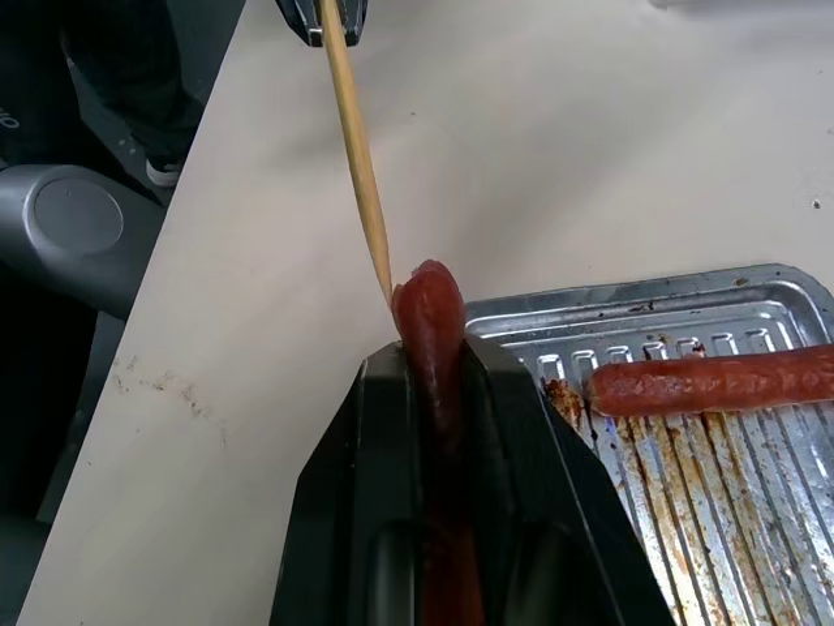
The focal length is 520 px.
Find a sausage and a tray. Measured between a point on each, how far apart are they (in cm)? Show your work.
Sausage: at (795, 377), depth ≈ 15.8 cm
Tray: at (725, 492), depth ≈ 16.2 cm
Difference in the image plane ≈ 4.2 cm
Depth difference = 16.2 - 15.8 = 0.4 cm
Total distance = √(difference in the image plane² + depth difference²) = √(4.2² + 0.4²) = 4.2 cm
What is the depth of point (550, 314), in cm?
18.4
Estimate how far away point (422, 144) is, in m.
0.224
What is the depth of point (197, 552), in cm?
15.8
